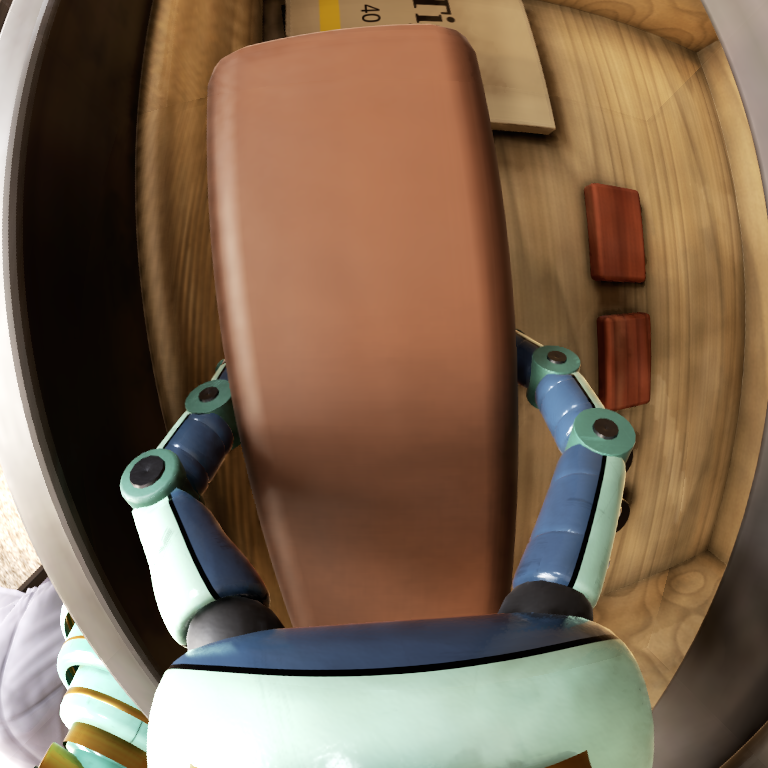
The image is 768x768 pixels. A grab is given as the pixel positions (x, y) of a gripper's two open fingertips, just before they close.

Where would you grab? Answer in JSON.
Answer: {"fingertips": [[582, 179], [633, 290]]}

